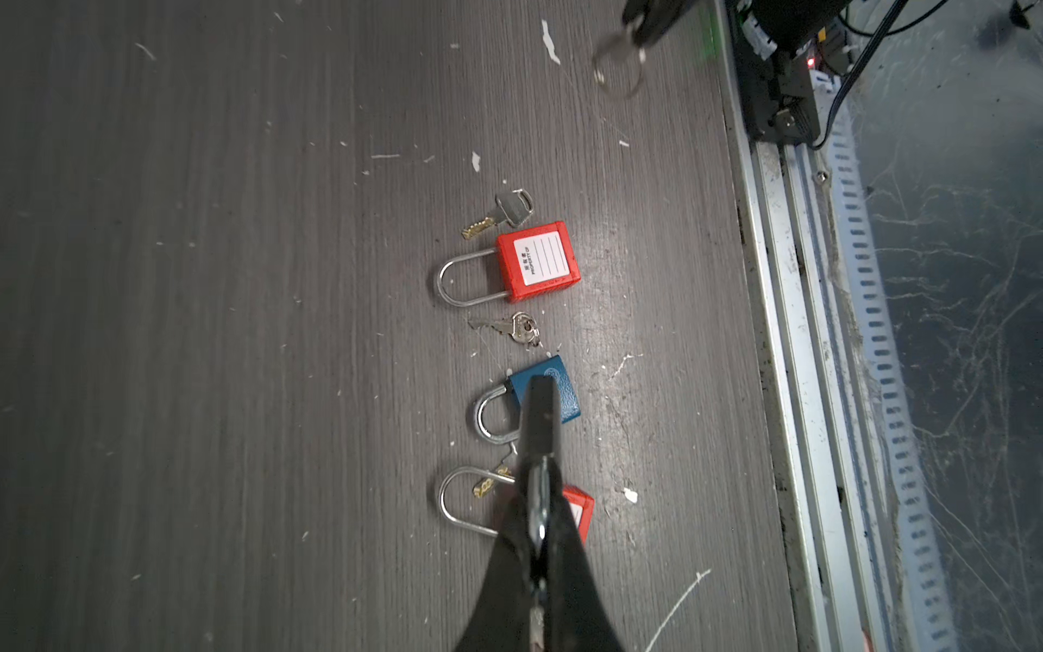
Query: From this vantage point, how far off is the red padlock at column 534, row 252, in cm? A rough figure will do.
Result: ~22 centimetres
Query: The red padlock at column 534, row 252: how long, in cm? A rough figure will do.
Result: ~9 centimetres
